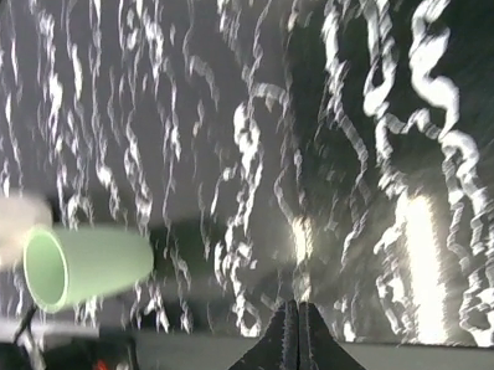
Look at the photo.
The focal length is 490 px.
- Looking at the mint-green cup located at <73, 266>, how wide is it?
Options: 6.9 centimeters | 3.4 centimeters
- 6.9 centimeters
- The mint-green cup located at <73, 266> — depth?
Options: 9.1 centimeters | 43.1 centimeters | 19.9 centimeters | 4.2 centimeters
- 43.1 centimeters
